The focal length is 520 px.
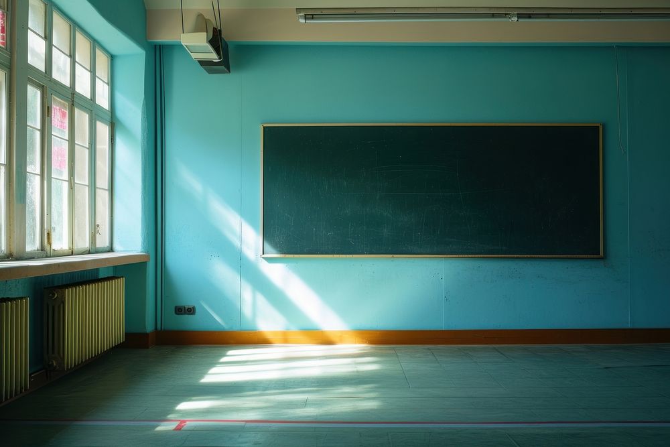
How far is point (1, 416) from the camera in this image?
3518 millimetres

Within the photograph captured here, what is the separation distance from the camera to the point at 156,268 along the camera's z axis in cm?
584

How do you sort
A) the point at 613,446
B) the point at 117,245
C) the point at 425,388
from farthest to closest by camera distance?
the point at 117,245
the point at 425,388
the point at 613,446

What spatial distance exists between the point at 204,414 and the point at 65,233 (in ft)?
7.57

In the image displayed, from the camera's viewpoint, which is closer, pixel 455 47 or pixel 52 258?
pixel 52 258

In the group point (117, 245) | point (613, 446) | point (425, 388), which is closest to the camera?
point (613, 446)

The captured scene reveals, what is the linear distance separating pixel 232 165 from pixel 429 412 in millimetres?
3515

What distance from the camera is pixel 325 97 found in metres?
5.86

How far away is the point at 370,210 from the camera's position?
575 centimetres

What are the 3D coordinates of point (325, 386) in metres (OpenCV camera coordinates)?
(-0.08, 1.33, 4.21)

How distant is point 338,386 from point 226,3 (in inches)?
165

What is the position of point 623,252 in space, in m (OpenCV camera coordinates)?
(3.25, 0.33, 5.83)

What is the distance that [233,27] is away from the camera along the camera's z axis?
568 cm

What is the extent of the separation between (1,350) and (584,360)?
4.93 metres

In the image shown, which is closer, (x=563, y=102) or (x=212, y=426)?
(x=212, y=426)

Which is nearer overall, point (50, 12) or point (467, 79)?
point (50, 12)

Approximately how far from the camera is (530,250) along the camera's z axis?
5.76m

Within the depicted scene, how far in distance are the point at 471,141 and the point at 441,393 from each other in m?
2.92

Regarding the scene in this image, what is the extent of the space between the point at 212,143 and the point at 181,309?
1907 millimetres

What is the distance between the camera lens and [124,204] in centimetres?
565

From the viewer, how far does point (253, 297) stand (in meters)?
5.81

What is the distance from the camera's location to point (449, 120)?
230 inches

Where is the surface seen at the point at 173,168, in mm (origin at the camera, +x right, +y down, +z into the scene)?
(-1840, -625, 5875)
